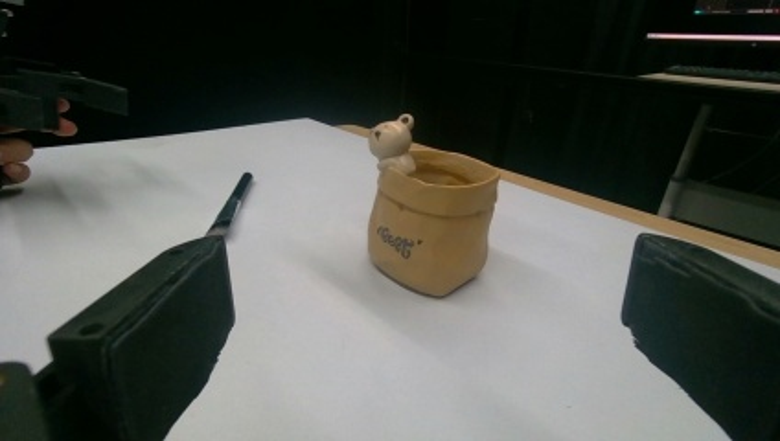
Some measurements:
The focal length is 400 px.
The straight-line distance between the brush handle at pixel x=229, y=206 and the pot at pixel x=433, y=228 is 198 millimeters.
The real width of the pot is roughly 78 millimeters.
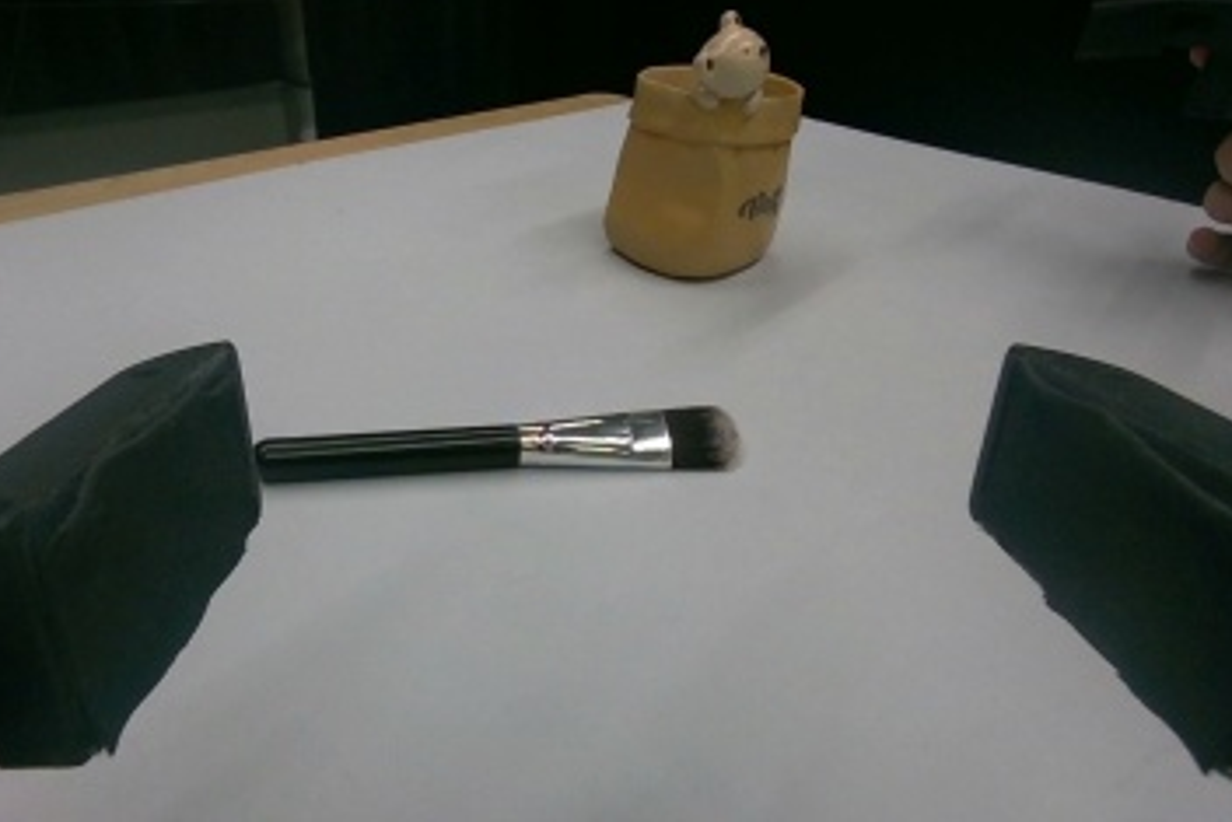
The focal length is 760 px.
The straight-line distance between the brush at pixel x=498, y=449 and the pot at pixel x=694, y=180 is 166 millimeters.
